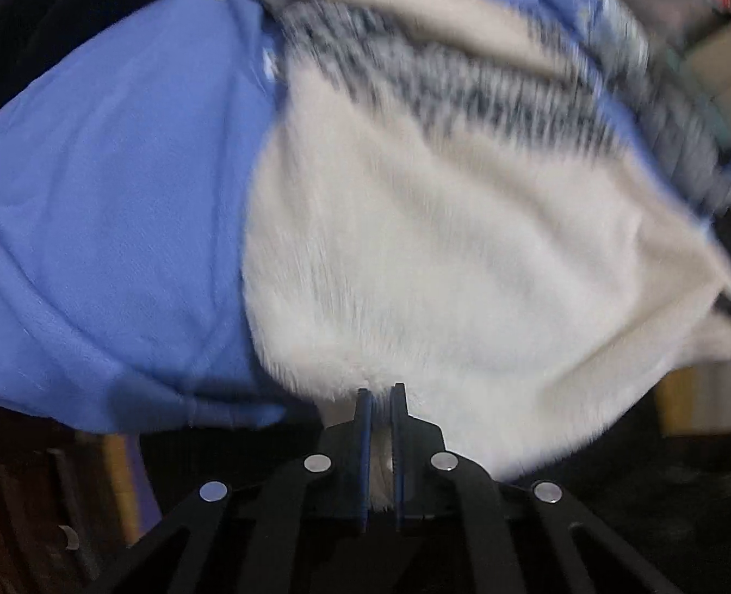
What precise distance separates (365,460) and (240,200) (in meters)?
0.14

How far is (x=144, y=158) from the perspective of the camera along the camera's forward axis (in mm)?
145

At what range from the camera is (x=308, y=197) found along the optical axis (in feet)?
0.50

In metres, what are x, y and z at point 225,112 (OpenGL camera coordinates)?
(-0.082, 0.109, -0.163)

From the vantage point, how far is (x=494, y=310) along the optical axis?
0.525 ft

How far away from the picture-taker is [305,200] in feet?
0.50

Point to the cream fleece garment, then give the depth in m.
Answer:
(432, 249), 0.160 m

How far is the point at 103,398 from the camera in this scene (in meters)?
0.12

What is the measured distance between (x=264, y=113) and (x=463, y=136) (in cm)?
11.7

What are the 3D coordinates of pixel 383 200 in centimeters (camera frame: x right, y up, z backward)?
(0.9, 4.7, -16.1)

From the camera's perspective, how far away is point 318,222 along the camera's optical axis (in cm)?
15.1

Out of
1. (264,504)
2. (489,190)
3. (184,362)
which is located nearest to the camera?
(264,504)

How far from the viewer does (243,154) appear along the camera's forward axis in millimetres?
163

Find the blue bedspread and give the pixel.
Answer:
(107,205)

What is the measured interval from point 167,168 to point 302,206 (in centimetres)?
8.1

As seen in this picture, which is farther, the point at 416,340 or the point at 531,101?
the point at 531,101

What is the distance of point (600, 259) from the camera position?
0.18m

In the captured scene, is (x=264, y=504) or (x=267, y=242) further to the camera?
(x=267, y=242)
